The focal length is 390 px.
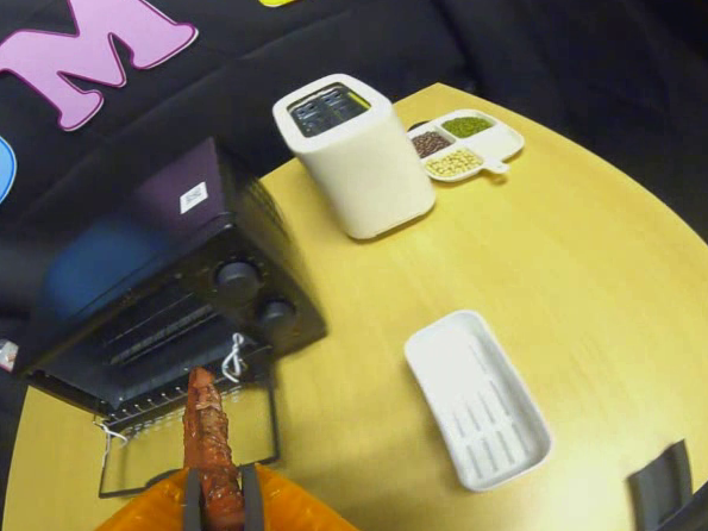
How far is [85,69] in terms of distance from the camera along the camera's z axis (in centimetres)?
53.1

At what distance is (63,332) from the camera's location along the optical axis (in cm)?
28.4

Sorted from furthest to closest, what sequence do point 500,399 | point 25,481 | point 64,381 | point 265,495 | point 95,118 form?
point 95,118, point 25,481, point 64,381, point 500,399, point 265,495

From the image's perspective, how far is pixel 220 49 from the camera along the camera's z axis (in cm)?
63.1

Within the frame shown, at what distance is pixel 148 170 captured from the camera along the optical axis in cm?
70.8

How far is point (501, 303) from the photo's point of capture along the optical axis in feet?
1.187

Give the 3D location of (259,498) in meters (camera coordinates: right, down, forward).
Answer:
(-0.023, 0.081, 0.097)

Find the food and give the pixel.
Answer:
(212, 453)

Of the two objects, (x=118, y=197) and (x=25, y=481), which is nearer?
(x=25, y=481)

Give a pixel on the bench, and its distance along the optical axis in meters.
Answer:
[552, 286], 0.349 meters

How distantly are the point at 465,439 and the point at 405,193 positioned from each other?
29.1cm

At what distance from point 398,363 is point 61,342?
32.8 centimetres

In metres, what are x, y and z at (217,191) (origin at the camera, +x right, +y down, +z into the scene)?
(-0.117, -0.079, 0.328)

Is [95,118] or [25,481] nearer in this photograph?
[25,481]

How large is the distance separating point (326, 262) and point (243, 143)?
1.447ft

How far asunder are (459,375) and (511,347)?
62 millimetres

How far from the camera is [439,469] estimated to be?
278 mm

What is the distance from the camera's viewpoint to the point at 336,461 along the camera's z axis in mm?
313

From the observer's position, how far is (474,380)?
30.2 centimetres
